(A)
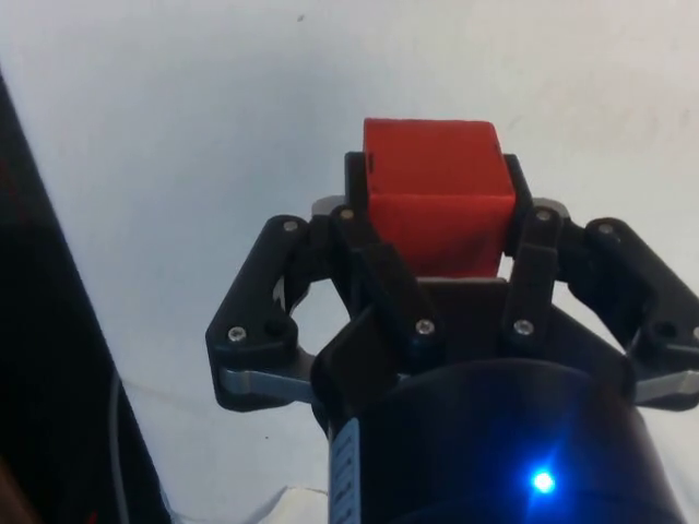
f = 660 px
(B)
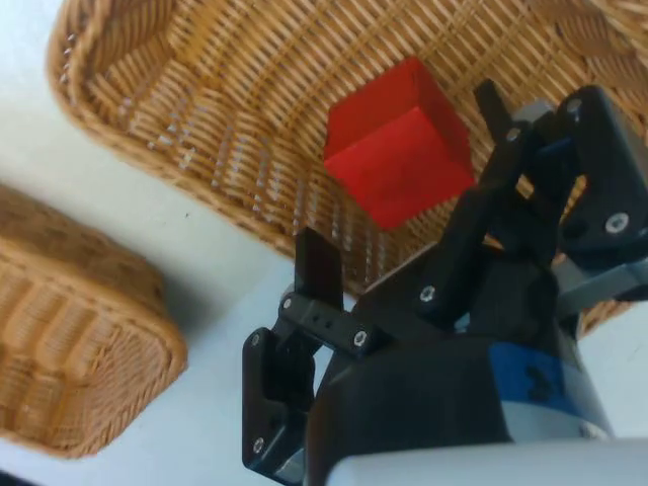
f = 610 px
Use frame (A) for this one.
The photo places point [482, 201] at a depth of nineteen centimetres.
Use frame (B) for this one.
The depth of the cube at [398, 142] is twenty-six centimetres.
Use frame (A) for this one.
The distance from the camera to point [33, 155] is forty-four centimetres.
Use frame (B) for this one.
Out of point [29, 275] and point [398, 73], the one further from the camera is point [29, 275].
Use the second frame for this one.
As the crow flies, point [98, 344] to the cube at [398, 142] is thirty centimetres.
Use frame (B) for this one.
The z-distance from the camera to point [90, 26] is twenty-five centimetres.
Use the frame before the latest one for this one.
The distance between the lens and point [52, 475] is one hundred four centimetres.
